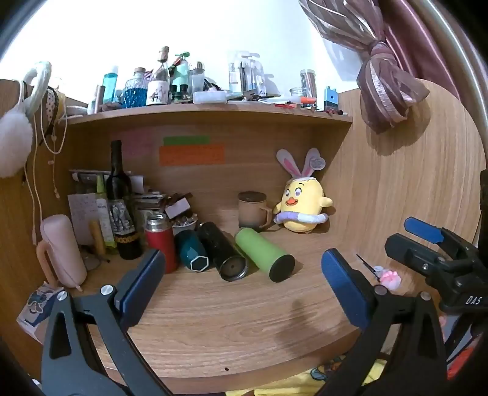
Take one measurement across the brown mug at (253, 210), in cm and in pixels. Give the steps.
Real size ≈ 10.5 cm
Edges: (238, 211), (271, 210)
Size in pixels = sqrt((271 - 238)^2 + (211 - 210)^2) = 33 px
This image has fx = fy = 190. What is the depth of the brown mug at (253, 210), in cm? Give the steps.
Distance = focal length * real size / size in pixels = 190 * 10.5 / 33 = 60.5 cm
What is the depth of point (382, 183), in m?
0.354
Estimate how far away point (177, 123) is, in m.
0.514
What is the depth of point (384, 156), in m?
0.339
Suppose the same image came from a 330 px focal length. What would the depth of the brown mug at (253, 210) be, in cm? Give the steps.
Distance = focal length * real size / size in pixels = 330 * 10.5 / 33 = 105.0 cm
